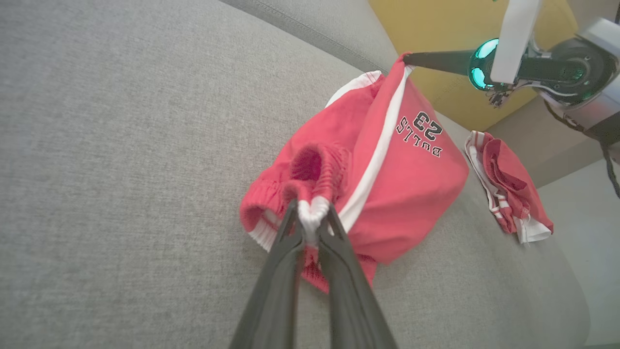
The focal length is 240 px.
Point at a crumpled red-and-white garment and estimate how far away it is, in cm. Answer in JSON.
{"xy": [508, 184], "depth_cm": 33.7}
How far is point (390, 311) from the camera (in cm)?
16.9
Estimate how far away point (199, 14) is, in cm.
23.4
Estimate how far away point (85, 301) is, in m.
0.093
